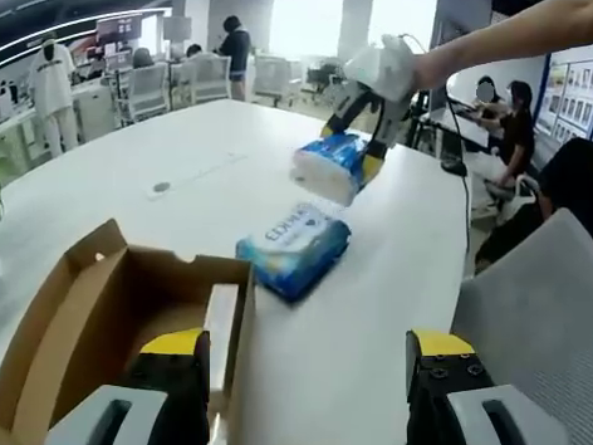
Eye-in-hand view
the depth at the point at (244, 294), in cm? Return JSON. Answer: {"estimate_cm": 28.5}
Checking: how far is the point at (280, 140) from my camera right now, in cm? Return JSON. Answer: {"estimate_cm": 77.9}
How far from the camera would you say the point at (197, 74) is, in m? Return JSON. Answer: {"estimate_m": 2.542}
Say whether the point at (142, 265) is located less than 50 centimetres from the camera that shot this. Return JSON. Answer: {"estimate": true}
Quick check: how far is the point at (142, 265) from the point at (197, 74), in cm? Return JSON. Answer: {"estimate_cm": 300.1}
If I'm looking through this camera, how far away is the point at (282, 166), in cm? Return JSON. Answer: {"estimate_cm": 63.5}
